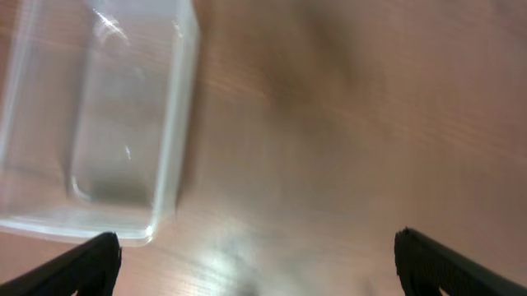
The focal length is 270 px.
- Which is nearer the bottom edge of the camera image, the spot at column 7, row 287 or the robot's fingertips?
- The spot at column 7, row 287.
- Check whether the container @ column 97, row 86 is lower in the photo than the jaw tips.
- No.
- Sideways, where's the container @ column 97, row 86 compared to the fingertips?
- 25.6cm to the left.
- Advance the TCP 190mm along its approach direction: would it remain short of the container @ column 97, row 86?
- yes
